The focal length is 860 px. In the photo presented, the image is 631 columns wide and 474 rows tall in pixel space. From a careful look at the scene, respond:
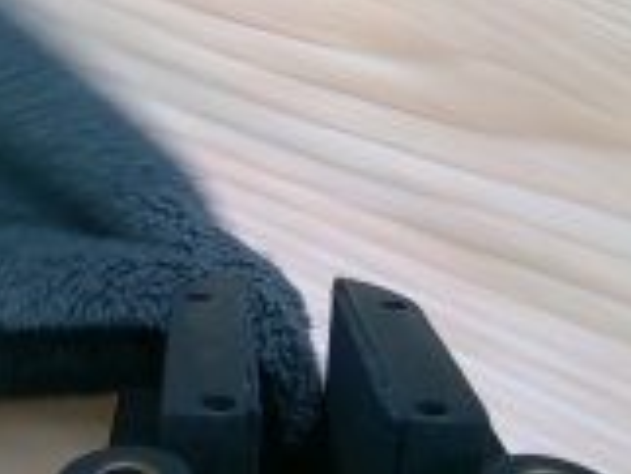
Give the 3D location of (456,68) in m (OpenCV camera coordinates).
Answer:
(0.030, -0.036, 0.194)

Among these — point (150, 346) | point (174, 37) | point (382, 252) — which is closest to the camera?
point (150, 346)

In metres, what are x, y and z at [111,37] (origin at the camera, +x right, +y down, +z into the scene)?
(-0.043, -0.042, 0.180)

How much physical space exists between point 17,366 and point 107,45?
92mm

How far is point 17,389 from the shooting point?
107mm

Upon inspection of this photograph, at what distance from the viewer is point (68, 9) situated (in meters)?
0.183

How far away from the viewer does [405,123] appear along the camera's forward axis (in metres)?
0.180

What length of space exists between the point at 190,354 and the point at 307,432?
21 mm

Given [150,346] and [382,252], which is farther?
[382,252]

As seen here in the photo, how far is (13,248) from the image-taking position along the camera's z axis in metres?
0.116

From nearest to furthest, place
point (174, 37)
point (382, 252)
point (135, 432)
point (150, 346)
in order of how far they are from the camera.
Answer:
point (135, 432), point (150, 346), point (382, 252), point (174, 37)

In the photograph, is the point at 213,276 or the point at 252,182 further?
the point at 252,182

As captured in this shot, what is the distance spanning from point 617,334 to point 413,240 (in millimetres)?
39

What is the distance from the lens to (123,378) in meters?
0.110

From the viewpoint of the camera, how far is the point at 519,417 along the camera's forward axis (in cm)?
14.2

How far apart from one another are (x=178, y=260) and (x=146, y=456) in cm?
5.1

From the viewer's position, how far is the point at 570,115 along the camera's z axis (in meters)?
0.191

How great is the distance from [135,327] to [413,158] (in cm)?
8.4

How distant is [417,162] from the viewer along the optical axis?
17.4 centimetres

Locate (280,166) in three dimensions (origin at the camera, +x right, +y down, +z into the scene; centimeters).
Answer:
(-0.7, -1.3, 16.6)

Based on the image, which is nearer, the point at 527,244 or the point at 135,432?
the point at 135,432

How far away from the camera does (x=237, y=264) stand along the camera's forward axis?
12.0 cm

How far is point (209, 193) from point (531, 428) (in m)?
0.070
